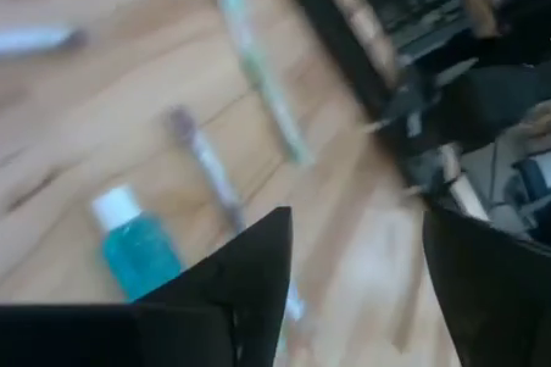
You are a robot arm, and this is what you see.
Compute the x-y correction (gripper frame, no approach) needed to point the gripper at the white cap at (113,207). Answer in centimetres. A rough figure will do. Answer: 14cm to the left and 6cm down
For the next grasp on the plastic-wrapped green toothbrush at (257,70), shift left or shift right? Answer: left
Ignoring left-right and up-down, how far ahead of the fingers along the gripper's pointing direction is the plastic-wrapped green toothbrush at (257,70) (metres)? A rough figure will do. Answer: approx. 0.29m
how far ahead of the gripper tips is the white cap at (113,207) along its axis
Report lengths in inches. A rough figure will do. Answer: approx. 5in
